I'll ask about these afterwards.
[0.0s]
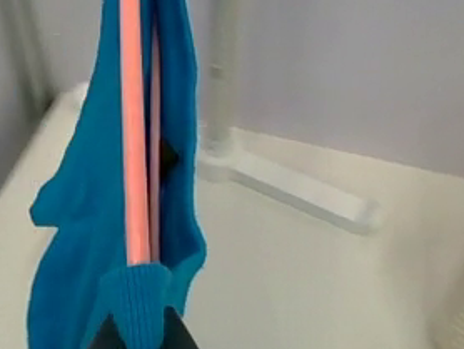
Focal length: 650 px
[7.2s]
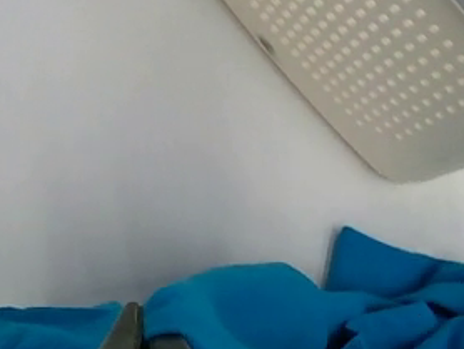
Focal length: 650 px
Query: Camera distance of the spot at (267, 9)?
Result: 436 mm
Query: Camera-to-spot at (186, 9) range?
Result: 464 mm
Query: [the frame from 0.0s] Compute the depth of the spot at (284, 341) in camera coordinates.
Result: 584 mm
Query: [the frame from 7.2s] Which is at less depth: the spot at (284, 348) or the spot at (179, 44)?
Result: the spot at (284, 348)
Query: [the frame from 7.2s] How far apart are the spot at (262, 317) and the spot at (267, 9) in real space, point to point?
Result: 200 mm
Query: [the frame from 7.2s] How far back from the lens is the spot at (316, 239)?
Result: 451 mm
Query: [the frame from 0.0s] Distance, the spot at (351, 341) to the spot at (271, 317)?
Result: 74 mm
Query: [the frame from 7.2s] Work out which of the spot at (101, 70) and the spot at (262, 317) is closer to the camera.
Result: the spot at (262, 317)
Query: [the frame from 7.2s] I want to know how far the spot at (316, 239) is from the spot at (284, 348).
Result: 106 mm
